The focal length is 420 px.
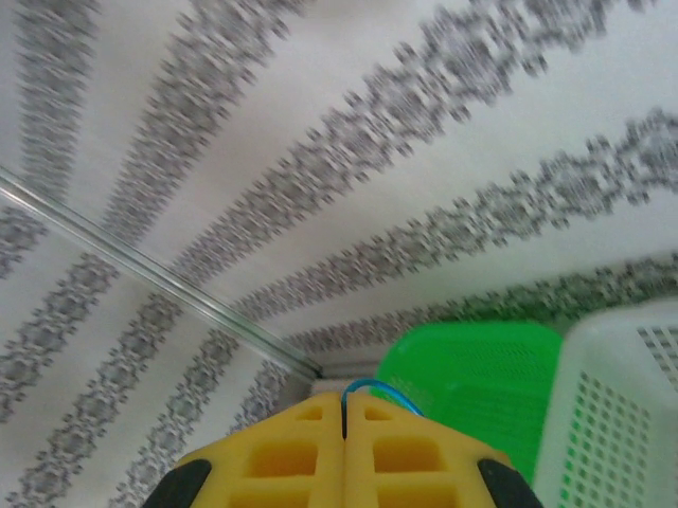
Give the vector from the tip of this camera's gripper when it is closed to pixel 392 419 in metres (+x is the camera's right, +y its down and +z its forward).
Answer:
(0.009, -0.005, -0.016)

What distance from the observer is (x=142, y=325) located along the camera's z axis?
2.517 feet

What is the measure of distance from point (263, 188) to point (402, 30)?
0.251m

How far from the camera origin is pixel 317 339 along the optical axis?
31.48 inches

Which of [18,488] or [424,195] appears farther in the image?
[18,488]

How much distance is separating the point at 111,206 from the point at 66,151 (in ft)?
0.369

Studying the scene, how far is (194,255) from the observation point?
2.284ft

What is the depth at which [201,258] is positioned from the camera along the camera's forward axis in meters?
0.697

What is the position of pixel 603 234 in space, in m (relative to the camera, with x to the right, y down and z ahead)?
(0.220, -0.020, 0.344)

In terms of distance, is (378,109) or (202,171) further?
(202,171)

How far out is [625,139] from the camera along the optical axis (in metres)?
0.274

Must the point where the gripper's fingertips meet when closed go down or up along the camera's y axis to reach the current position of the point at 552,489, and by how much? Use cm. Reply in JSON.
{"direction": "down", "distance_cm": 13.5}

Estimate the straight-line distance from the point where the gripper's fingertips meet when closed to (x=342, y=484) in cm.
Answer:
3.4

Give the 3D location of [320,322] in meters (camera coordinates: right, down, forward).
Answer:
(-0.033, 0.112, 0.732)

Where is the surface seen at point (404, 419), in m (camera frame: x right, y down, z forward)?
(0.012, 0.030, 0.077)

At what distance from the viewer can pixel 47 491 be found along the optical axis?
636 millimetres

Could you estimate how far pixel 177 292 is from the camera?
31.70 inches

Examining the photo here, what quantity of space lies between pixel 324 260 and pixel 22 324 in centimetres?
51.5

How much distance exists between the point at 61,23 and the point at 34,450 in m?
0.615

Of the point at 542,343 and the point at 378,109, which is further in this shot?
the point at 542,343

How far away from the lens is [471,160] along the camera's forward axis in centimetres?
33.5

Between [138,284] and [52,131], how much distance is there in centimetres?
32.0

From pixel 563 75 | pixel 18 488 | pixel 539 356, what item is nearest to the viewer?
pixel 563 75

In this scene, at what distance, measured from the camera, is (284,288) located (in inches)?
26.42

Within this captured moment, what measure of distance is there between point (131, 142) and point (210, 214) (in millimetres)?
129

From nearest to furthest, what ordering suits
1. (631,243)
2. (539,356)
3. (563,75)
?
(563,75) → (631,243) → (539,356)

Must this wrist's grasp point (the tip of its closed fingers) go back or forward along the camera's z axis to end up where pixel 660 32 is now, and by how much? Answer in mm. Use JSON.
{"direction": "forward", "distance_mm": 128}
